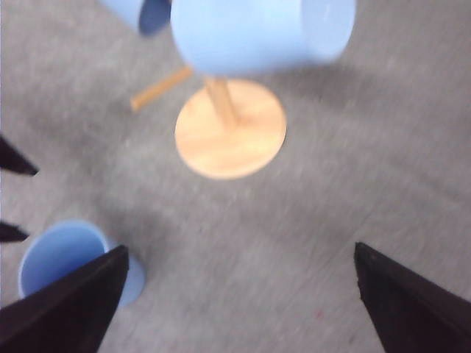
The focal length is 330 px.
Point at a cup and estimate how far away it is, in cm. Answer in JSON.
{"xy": [241, 37], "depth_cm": 21.6}
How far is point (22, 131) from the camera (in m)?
0.500
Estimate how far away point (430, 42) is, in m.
0.465
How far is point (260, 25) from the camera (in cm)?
20.1
